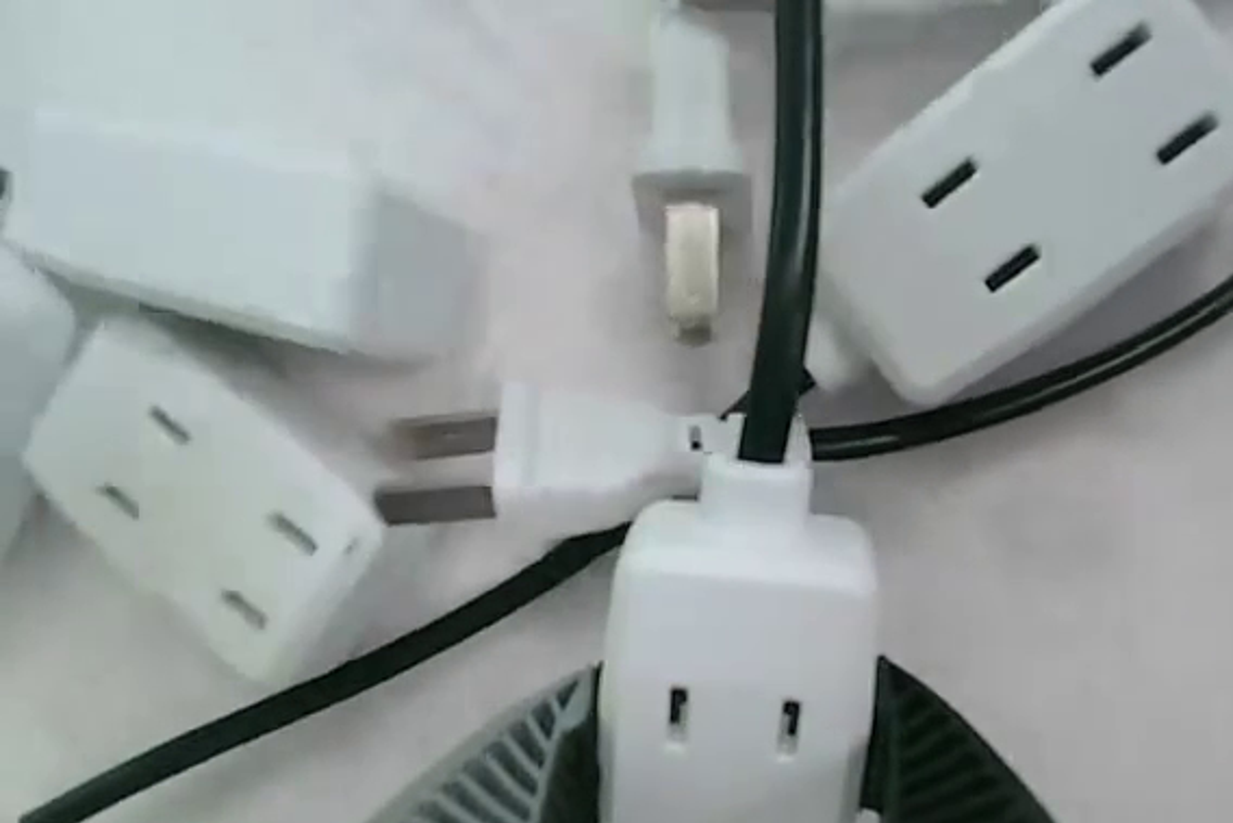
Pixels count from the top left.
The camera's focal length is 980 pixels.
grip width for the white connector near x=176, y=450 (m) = 0.03
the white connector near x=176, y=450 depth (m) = 0.12
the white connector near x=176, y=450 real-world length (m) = 0.05
